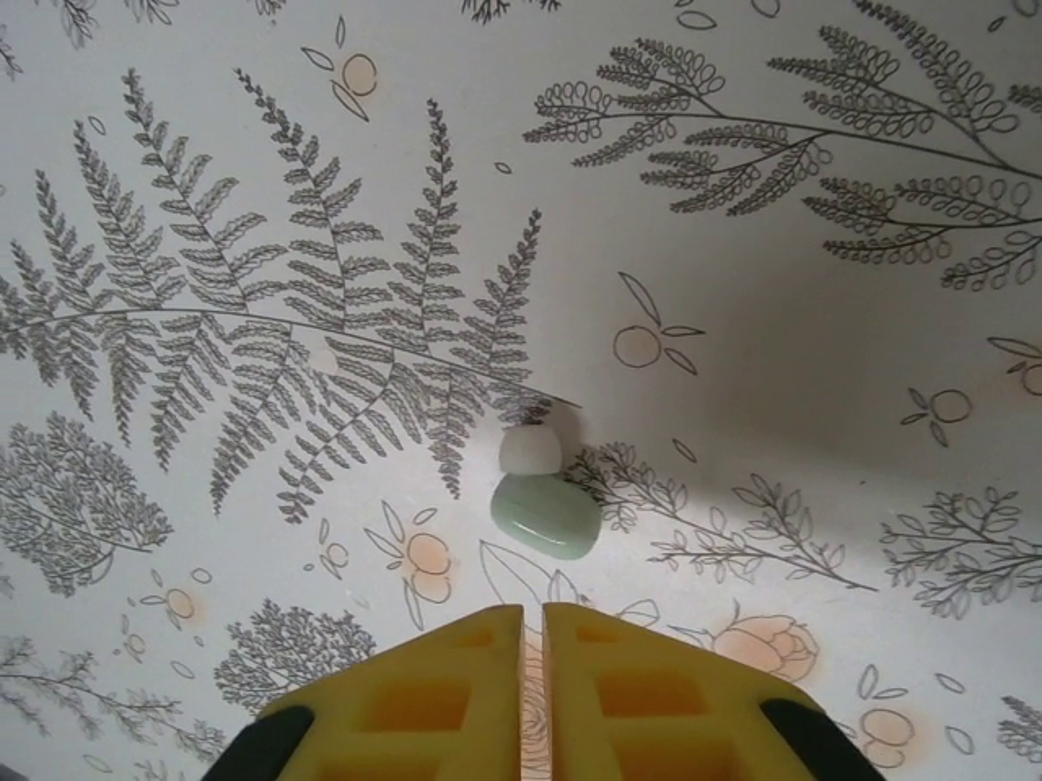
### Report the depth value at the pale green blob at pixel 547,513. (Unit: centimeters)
Roughly 12.3 centimeters.

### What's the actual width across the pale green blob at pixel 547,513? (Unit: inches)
Roughly 0.5 inches.

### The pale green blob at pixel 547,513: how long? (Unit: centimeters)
Roughly 2.2 centimeters.

